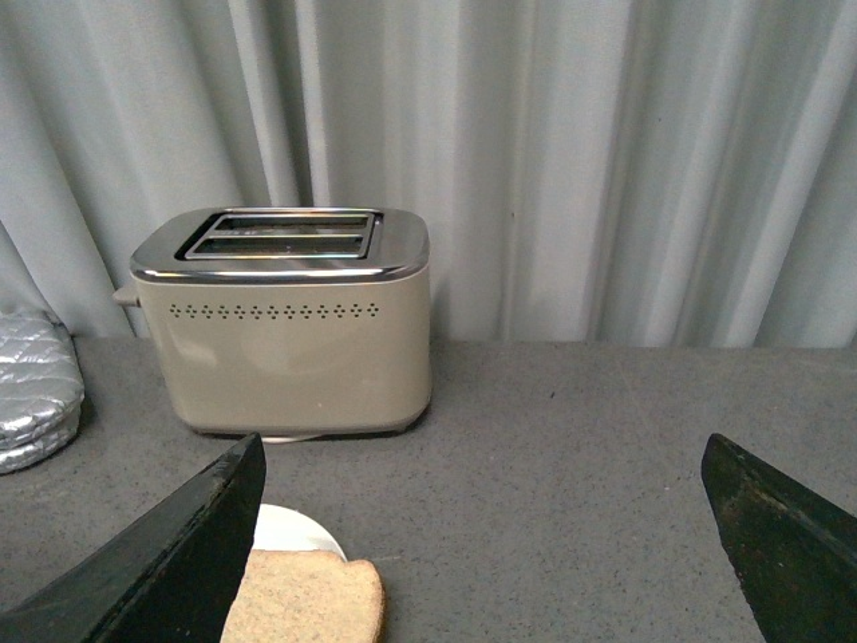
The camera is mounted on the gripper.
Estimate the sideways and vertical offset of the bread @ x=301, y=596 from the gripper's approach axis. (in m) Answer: The alignment correction needed for the bread @ x=301, y=596 in the gripper's frame is 0.093 m left and 0.259 m down.
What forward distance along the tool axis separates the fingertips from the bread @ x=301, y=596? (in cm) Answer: The bread @ x=301, y=596: 13.8 cm.
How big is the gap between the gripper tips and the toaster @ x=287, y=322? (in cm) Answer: My estimate: 35.8 cm.
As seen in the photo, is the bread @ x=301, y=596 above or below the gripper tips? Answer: The bread @ x=301, y=596 appears below the gripper tips in the photo.
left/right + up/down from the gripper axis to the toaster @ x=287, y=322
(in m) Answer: The gripper should go 0.125 m left and 0.144 m down.
